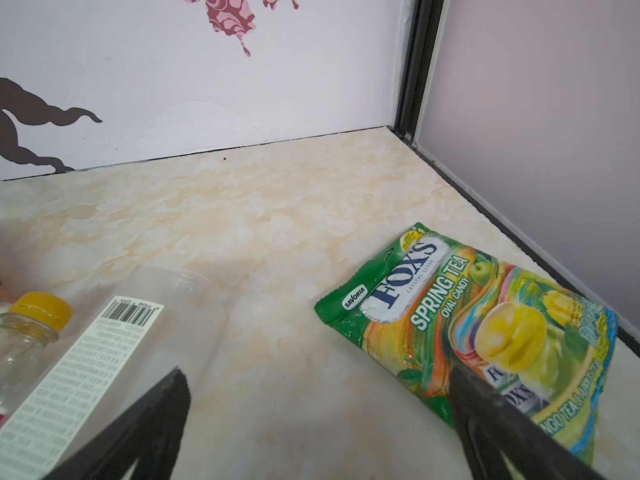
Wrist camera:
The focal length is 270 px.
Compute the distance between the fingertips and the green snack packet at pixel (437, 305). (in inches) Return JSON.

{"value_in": 4.7}

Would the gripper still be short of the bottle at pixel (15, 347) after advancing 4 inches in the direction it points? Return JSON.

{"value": false}

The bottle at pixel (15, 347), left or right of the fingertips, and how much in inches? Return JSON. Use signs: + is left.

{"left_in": 7.2}

